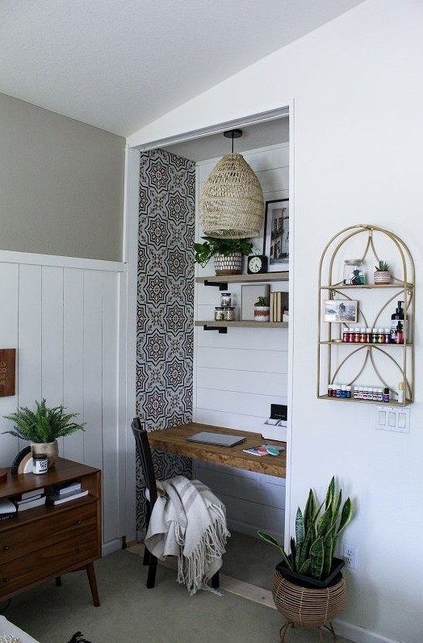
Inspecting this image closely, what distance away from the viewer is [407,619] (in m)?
2.42

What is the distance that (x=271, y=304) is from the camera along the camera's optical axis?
11.2ft

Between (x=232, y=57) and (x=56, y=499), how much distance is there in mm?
2393

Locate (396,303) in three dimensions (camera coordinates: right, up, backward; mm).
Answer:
(835, 82, -2479)

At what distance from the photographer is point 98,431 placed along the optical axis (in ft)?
11.0

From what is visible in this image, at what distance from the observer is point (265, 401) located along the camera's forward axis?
144 inches

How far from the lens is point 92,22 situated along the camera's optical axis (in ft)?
7.94

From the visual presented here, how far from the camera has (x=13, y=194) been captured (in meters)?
2.90

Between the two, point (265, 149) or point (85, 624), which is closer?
point (85, 624)

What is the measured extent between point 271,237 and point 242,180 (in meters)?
0.51

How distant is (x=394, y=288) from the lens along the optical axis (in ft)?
8.16

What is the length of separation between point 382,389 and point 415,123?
3.86 ft

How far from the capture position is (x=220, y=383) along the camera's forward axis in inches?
154

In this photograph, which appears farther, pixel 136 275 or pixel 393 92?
pixel 136 275

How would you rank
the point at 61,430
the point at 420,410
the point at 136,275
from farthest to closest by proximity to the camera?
the point at 136,275 → the point at 61,430 → the point at 420,410

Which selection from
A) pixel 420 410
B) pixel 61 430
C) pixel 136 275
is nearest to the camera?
pixel 420 410

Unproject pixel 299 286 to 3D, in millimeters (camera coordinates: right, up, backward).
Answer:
(442, 176, -2750)

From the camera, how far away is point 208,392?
13.1ft

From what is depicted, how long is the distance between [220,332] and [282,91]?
1.68 meters

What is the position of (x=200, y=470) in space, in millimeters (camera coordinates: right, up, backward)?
(-81, -1113, -4109)

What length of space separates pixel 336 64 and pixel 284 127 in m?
0.65

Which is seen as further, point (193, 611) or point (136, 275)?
point (136, 275)

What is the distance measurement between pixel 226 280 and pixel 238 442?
1.04m
